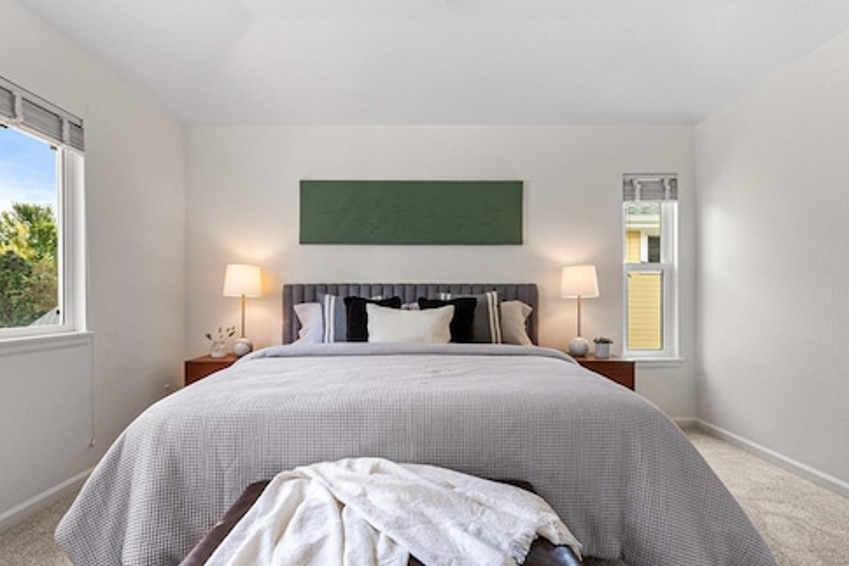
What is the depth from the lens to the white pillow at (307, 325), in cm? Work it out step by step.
Opposite edges: (307, 302), (307, 343)
Physical span parallel to the image plane ≈ 28.1 cm
Span in pixels = 343 - 302 = 41 px
Focal length ≈ 480 px
Distance = focal length * physical span / span in pixels = 480 * 28.1 / 41 = 329.0 cm
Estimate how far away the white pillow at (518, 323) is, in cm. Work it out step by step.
Opposite edges: (515, 300), (515, 345)
Physical span parallel to the image plane ≈ 31.0 cm
Span in pixels = 345 - 300 = 45 px
Distance = focal length * physical span / span in pixels = 480 * 31.0 / 45 = 330.7 cm
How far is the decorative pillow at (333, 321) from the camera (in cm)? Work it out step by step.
Opposite edges: (332, 294), (334, 343)
Physical span parallel to the image plane ≈ 32.3 cm
Span in pixels = sqrt((334 - 332)^2 + (343 - 294)^2) = 49 px
Distance = focal length * physical span / span in pixels = 480 * 32.3 / 49 = 316.4 cm
